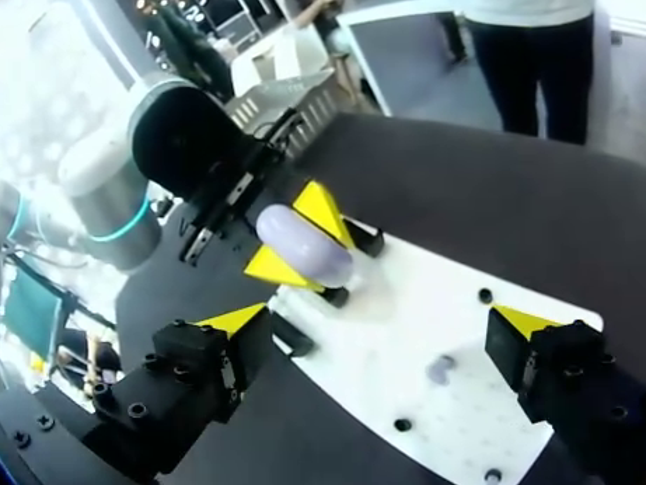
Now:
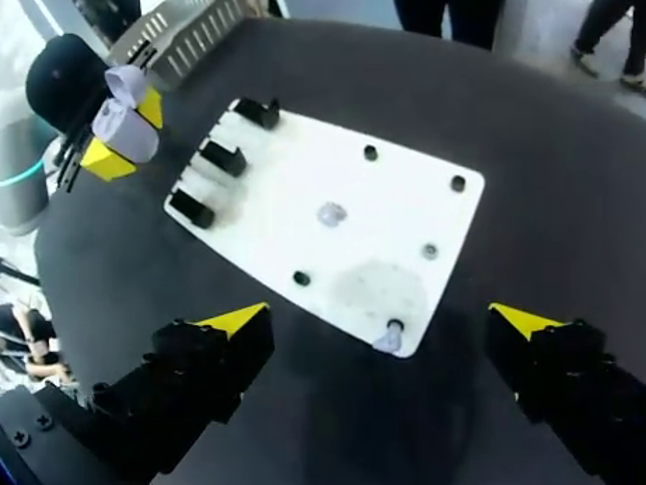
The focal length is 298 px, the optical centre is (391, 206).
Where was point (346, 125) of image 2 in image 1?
[455, 254]
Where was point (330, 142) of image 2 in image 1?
[440, 281]
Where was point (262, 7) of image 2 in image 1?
[355, 88]
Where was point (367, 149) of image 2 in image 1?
[482, 292]
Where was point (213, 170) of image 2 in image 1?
[314, 297]
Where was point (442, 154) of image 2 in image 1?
[559, 296]
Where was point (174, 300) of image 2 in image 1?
[264, 414]
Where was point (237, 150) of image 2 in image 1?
[339, 285]
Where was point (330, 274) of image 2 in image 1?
[431, 422]
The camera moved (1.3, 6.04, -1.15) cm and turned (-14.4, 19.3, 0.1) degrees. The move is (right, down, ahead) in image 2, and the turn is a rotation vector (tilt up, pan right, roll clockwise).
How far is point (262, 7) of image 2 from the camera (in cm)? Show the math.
Match in image 1: (355, 88)
Lens distortion: too large to triangulate
Depth by eye ~ 170.7 cm
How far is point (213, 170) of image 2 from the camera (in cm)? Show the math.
Match in image 1: (314, 297)
Lens distortion: too large to triangulate
Depth by eye ~ 27.7 cm
